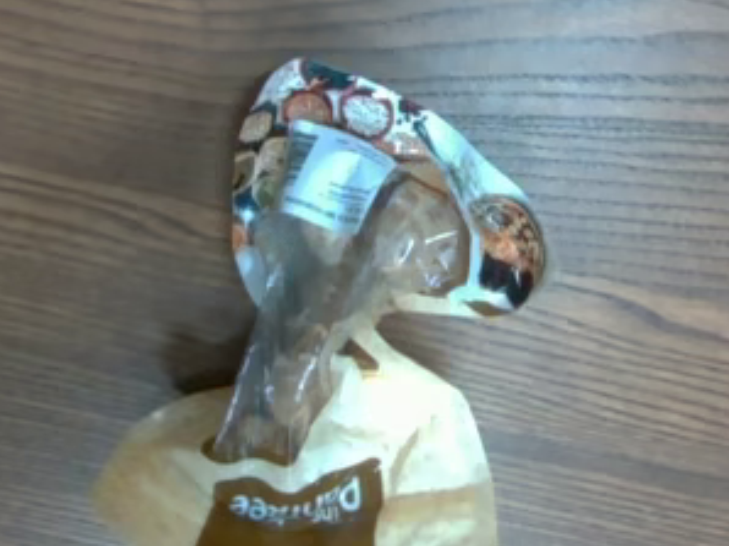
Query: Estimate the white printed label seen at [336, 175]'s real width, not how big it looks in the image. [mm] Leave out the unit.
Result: 33
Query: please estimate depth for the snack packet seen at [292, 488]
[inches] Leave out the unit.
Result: 11.3
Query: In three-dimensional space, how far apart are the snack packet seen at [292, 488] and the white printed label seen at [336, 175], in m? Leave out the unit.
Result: 0.115
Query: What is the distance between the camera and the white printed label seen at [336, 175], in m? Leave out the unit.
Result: 0.289
